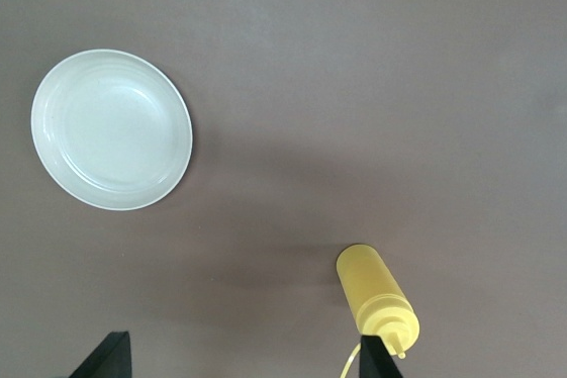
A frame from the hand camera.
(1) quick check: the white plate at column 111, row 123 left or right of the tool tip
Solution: left
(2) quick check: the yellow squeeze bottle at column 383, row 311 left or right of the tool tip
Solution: right
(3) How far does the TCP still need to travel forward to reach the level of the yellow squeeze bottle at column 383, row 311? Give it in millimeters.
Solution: 232
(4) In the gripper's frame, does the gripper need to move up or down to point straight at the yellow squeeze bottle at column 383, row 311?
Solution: down
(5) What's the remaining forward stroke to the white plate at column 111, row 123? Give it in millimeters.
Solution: 351
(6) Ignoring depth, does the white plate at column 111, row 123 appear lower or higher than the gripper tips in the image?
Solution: higher
